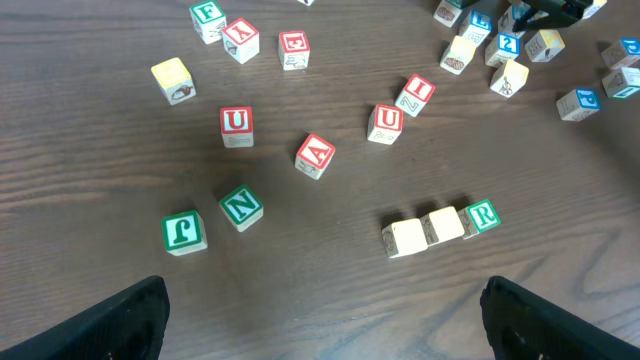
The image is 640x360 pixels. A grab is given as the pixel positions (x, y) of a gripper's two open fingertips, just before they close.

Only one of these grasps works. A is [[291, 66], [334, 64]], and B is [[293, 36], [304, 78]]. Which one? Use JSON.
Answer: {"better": "B", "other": "finger_hits_object"}

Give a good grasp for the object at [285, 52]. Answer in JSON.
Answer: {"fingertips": [[270, 57], [314, 56]]}

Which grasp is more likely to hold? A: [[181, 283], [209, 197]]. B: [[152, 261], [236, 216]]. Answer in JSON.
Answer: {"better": "A", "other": "blocked"}

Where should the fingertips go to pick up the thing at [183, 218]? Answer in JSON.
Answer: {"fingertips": [[157, 243], [217, 229]]}

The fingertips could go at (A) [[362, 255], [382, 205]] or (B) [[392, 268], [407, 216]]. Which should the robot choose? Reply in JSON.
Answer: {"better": "B", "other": "slips"}

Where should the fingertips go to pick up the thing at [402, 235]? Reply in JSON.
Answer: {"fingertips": [[368, 246], [429, 236]]}

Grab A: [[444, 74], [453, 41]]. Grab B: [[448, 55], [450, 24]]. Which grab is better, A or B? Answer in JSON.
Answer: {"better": "A", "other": "finger_hits_object"}

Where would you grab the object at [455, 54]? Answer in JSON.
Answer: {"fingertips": [[434, 51], [472, 67]]}

